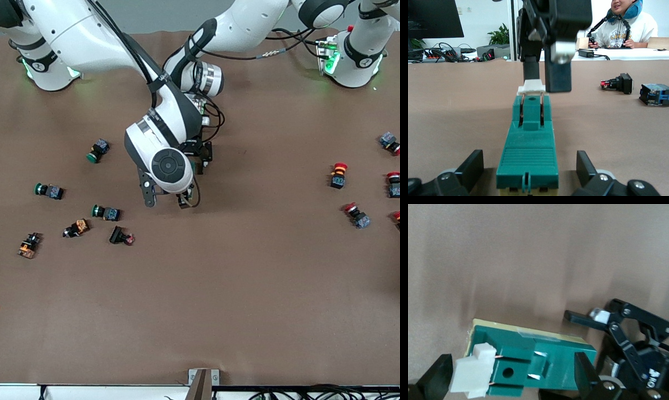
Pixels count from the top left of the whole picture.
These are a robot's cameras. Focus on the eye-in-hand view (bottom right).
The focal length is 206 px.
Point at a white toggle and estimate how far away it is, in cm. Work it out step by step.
Position in the image: (471, 372)
Opposite edges: (466, 397), (479, 344)
Size in pixels = √((479 - 466)² + (397 - 344)²) = 55 px
Physical size ≈ 4.0 cm
Depth = focal length · physical size / size in pixels = 206 · 4.0 / 55 = 15.0 cm
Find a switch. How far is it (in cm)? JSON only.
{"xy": [532, 363], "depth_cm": 17.4}
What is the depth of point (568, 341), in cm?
19.9
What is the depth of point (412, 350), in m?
0.176
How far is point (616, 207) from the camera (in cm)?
21.1
